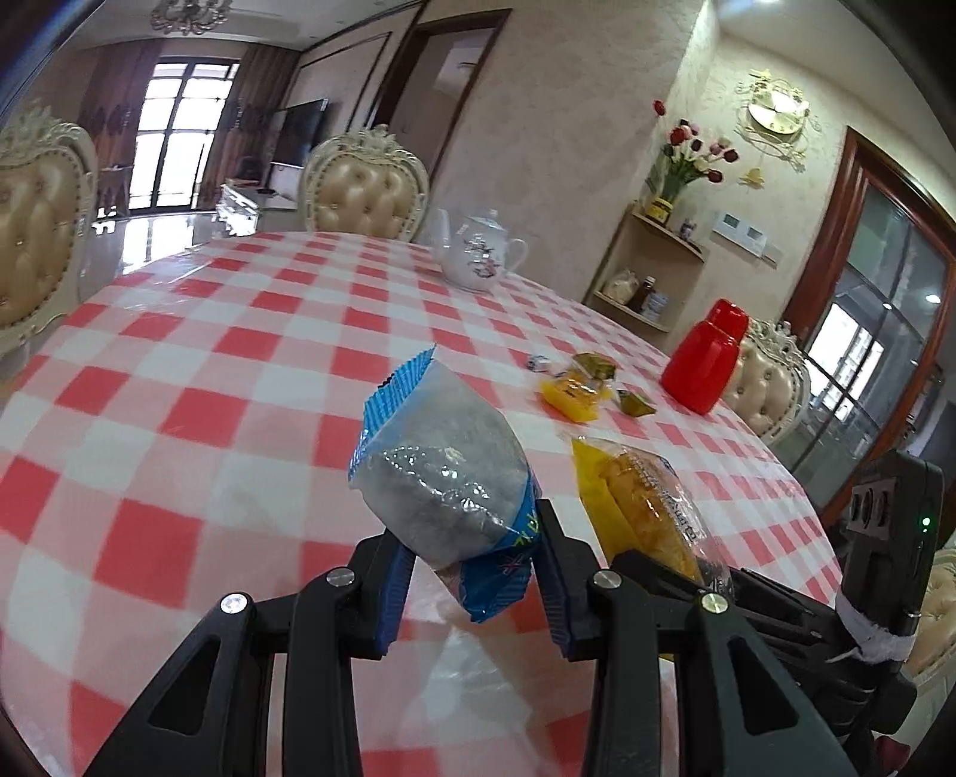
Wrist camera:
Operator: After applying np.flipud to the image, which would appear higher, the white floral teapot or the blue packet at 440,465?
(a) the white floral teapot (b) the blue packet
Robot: b
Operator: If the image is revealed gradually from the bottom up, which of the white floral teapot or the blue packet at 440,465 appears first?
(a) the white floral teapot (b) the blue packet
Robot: b
